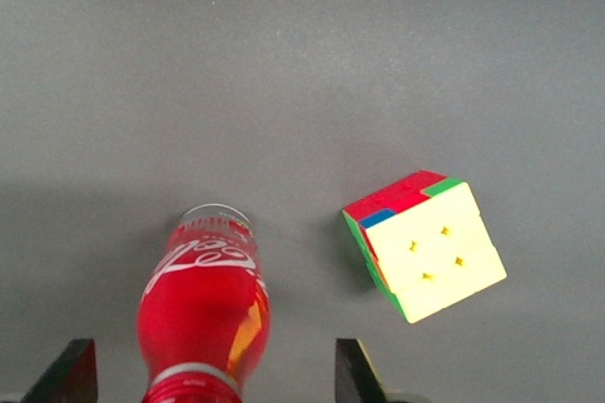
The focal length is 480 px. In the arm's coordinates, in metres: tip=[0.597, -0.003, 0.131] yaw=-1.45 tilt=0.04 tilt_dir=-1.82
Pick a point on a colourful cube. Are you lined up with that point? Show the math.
Colourful cube: pixel (425, 245)
Spot straight below the gripper: (209, 354)
Error right in the picture ≈ 0.105 m
Error up in the picture ≈ 0.010 m
Picture right, in the arm's axes = (cos(yaw), sin(yaw)) = (cos(-1.45), sin(-1.45)) = (0.121, -0.993)
Picture up, in the arm's axes = (-sin(yaw), cos(yaw)) = (0.993, 0.121)
Move = error right × picture right + error up × picture up = 0.105 × (0.121, -0.993) + 0.010 × (0.993, 0.121) = (0.023, -0.103) m
New position = tip + move = (0.597, -0.003) + (0.023, -0.103) = (0.620, -0.106) m
Length of the move = √(0.023² + (-0.103)²) = 0.106 m
Lined up (within 0.02 m)? 0.106 ≥ 0.02, so no
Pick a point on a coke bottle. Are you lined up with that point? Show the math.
Coke bottle: pixel (203, 357)
Spot straight below the gripper: (209, 354)
Error right in the picture ≈ -0.001 m
Error up in the picture ≈ 0.006 m
Picture right, in the arm's axes = (cos(yaw), sin(yaw)) = (cos(-1.45), sin(-1.45)) = (0.121, -0.993)
Picture up, in the arm's axes = (-sin(yaw), cos(yaw)) = (0.993, 0.121)
Move = error right × picture right + error up × picture up = -0.001 × (0.121, -0.993) + 0.006 × (0.993, 0.121) = (0.006, 0.002) m
New position = tip + move = (0.597, -0.003) + (0.006, 0.002) = (0.603, -0.001) m
Length of the move = √(0.006² + 0.002²) = 0.006 m
Lined up (within 0.02 m)? 0.006 < 0.02, so yes
